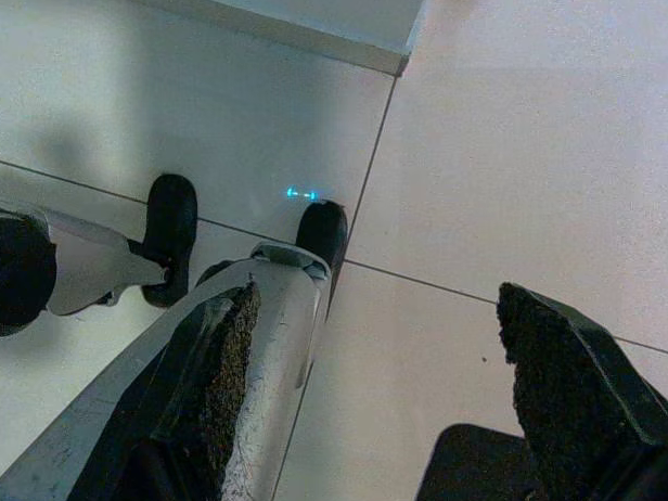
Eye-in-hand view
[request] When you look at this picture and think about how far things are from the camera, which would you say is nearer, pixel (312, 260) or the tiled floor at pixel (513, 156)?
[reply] Pixel (312, 260) sits closer.
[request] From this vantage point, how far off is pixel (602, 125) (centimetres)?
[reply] It's roughly 58.9 cm from the lens.
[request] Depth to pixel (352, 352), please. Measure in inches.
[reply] About 26.4 in.
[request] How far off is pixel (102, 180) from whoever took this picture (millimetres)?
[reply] Pixel (102, 180) sits about 638 mm away.
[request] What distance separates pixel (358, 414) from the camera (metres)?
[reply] I'd say 0.684 m.
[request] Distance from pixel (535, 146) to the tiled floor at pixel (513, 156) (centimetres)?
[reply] Roughly 3.2 cm.
